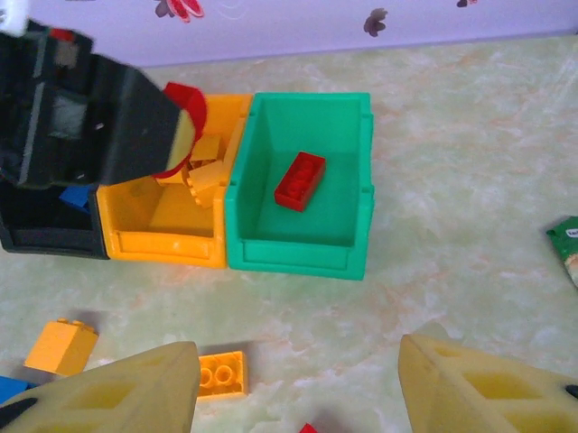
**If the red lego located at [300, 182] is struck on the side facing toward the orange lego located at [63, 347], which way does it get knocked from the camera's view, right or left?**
Right.

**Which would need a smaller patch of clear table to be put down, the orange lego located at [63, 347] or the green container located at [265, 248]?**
The orange lego.

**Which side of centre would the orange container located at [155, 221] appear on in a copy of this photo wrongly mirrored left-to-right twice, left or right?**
Left.

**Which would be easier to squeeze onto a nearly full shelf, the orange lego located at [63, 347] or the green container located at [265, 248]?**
The orange lego.

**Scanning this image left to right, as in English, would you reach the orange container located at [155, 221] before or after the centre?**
Before.

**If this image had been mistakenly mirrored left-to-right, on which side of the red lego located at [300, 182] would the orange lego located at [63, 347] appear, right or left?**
Right.

